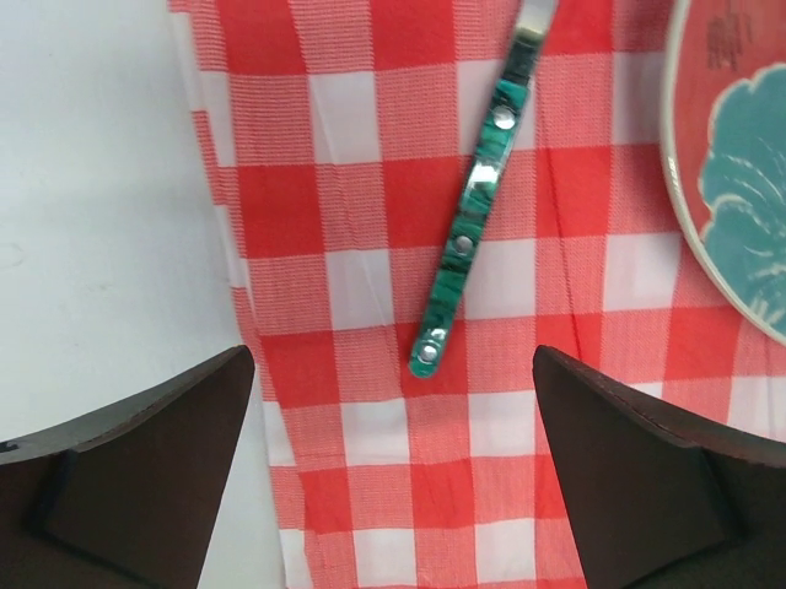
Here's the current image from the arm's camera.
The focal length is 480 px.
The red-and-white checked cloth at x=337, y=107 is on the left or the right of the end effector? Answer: Left.
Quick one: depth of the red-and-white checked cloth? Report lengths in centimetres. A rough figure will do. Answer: 17 cm.
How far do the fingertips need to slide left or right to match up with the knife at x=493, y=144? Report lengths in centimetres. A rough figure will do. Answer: 4 cm right.
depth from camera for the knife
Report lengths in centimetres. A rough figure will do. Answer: 17 cm.
